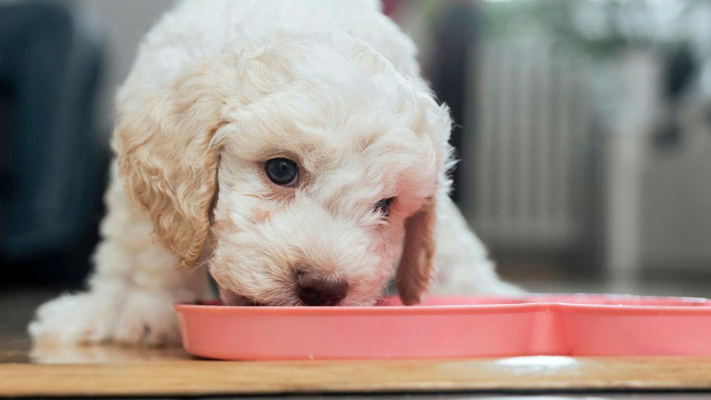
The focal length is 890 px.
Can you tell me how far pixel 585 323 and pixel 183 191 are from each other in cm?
65

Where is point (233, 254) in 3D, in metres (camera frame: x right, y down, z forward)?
(-0.19, 0.08, 1.36)

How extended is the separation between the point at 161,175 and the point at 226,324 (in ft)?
1.21

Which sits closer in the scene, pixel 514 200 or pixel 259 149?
pixel 259 149

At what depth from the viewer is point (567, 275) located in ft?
17.3

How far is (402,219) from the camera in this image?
1.53 metres

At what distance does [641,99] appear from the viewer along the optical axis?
6.24 meters

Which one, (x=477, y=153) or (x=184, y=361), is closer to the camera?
(x=184, y=361)

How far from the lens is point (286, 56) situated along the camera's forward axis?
4.46 feet

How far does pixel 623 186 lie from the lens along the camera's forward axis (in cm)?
600

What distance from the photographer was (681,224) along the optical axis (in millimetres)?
5339

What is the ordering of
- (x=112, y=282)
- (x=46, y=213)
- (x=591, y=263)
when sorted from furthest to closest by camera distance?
(x=591, y=263), (x=46, y=213), (x=112, y=282)

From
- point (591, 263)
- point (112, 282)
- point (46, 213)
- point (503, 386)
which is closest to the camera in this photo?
point (503, 386)

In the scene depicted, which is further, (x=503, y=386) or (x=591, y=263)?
(x=591, y=263)

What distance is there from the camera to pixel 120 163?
1538 millimetres

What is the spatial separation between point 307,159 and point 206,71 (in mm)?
241

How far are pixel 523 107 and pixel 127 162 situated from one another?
5614 mm

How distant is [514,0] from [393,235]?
5351 millimetres

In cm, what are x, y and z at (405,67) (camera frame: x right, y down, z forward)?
(10, -25, 170)

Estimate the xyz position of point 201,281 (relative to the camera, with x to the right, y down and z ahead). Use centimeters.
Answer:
(-29, 16, 172)

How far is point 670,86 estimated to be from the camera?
20.7 ft

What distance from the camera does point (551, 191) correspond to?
22.5 feet

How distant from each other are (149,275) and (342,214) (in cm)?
49
